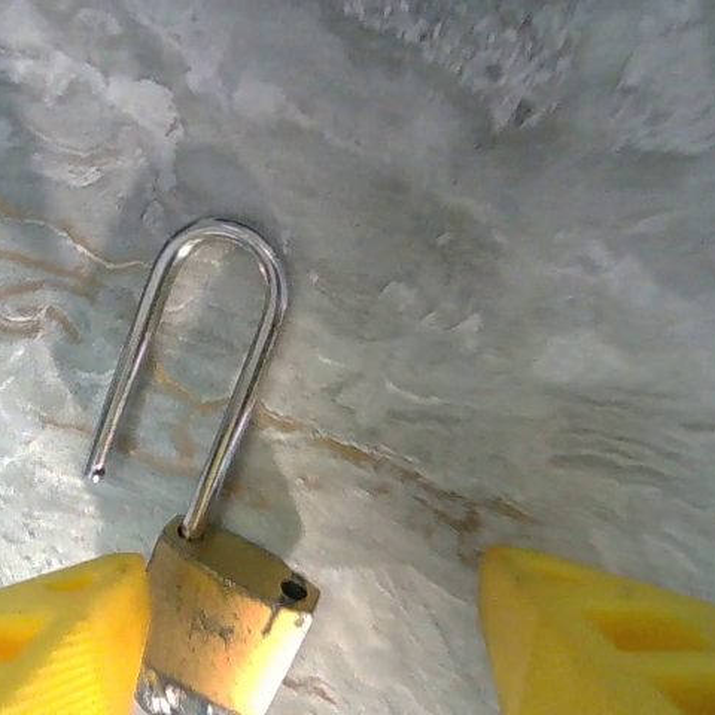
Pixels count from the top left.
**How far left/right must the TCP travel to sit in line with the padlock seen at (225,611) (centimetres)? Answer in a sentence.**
In the left-right direction, the padlock seen at (225,611) is displaced from the claw by 1.5 centimetres left.

